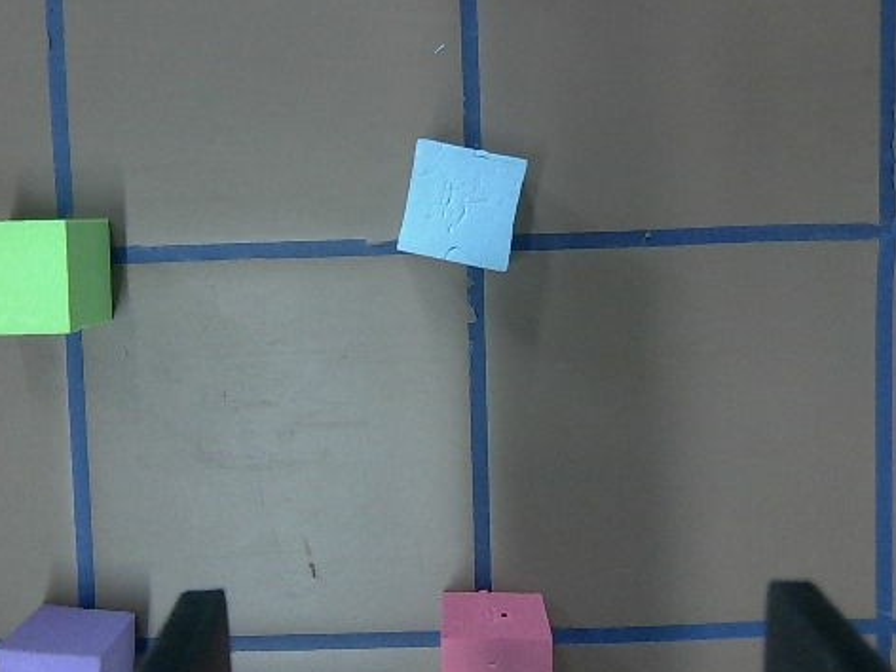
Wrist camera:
Input: hand lined up w/ the blue block to within 50 mm?
Output: no
Input: What distance along the pointing axis separates the jaws from the blue block?
Output: 309 mm
